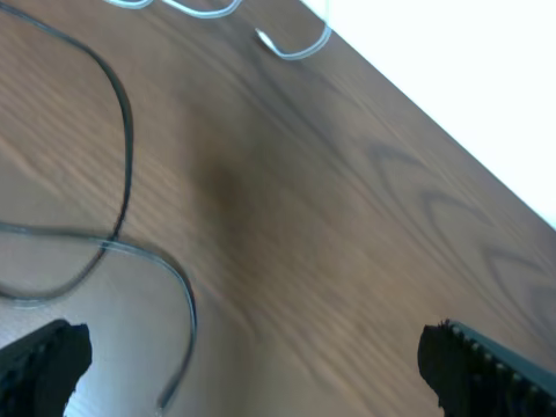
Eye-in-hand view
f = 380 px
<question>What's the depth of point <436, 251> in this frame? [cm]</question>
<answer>46.0 cm.</answer>
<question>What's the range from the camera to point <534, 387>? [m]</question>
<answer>0.065 m.</answer>
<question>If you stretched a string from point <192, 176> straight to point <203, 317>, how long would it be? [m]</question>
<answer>0.137 m.</answer>
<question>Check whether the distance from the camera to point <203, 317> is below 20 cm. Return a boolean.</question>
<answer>False</answer>
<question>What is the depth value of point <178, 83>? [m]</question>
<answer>0.384 m.</answer>
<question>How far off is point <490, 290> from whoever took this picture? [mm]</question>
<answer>479 mm.</answer>
